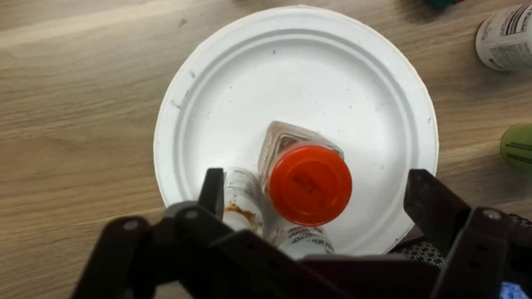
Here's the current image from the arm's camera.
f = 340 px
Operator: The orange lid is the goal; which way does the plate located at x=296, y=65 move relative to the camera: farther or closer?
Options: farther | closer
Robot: closer
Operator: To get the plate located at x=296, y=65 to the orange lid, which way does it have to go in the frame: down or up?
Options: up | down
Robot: down
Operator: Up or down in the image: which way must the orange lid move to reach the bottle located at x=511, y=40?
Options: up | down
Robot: up
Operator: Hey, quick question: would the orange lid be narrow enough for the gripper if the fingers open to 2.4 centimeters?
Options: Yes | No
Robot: No
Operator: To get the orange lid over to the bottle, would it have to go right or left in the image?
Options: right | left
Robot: right
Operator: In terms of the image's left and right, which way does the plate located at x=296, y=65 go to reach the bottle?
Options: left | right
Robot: right
